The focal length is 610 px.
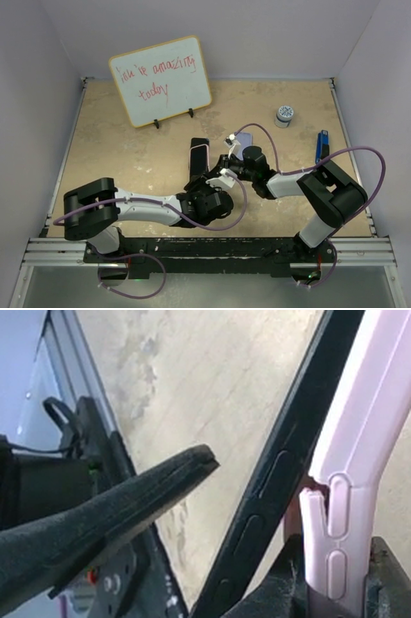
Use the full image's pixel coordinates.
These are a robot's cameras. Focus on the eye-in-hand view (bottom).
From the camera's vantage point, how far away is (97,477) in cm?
47.3

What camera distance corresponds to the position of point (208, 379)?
0.365 m

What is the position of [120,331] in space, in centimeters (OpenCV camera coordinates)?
(-6.4, -10.5, 51.6)

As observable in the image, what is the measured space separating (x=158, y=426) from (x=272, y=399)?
14.2cm

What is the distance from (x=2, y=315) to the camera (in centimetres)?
69.4

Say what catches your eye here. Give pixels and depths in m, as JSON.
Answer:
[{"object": "pink case", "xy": [399, 351], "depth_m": 0.084}]

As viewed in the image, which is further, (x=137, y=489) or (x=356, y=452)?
(x=137, y=489)

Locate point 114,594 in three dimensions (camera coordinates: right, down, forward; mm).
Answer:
(-59, 90, 438)

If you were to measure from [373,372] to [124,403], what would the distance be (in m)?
0.416

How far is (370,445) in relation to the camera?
9.2 cm

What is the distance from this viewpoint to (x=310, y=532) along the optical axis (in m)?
0.101

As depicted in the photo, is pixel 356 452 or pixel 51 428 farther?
pixel 51 428

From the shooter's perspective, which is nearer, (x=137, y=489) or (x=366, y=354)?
(x=366, y=354)

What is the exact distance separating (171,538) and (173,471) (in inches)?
9.74

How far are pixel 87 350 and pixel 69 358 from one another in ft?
0.148

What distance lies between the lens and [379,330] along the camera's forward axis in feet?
0.271

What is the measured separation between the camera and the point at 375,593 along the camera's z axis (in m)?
0.100

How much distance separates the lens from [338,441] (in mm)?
92
